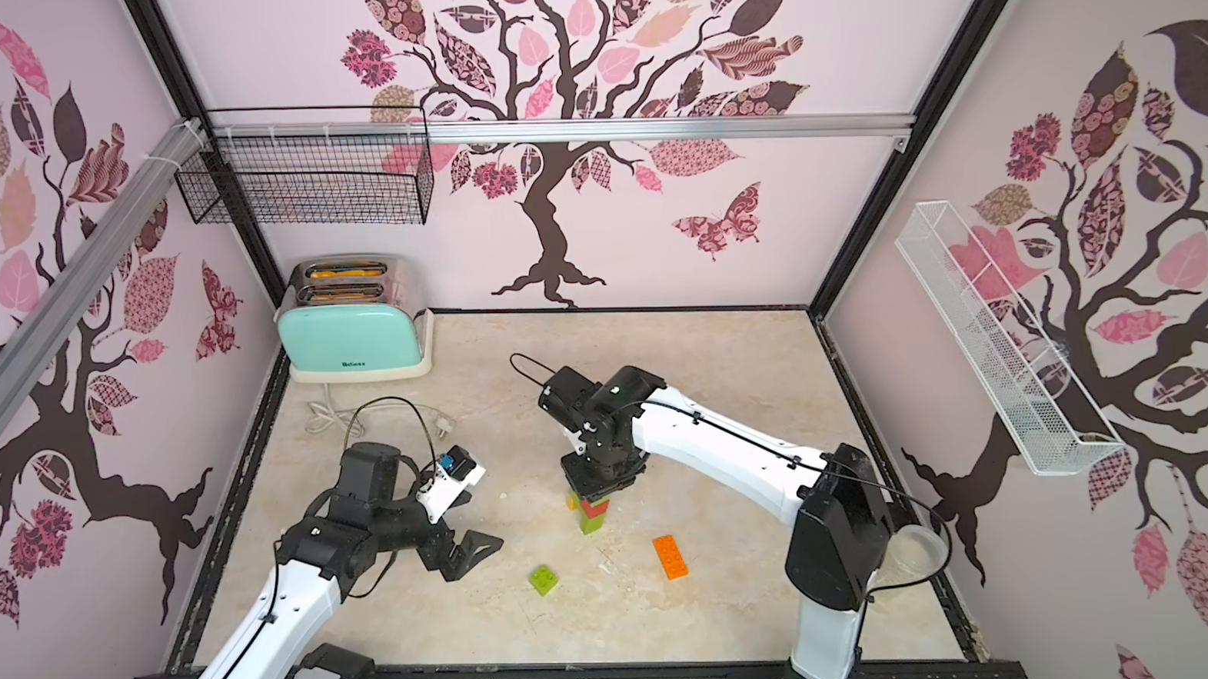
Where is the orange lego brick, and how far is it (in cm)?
(673, 563), 87.8 cm
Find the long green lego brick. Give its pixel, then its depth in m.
(591, 527), 0.904 m
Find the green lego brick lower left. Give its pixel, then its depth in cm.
(544, 580), 85.3 cm
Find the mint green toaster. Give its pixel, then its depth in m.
(357, 311), 1.010 m
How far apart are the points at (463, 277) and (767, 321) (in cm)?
67.7
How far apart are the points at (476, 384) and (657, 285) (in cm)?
46.1
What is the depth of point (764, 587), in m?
0.861
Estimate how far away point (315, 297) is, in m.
1.034
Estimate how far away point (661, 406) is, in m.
0.580
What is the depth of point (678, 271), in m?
1.207
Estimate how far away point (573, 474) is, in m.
0.747
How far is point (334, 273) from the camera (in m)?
1.054
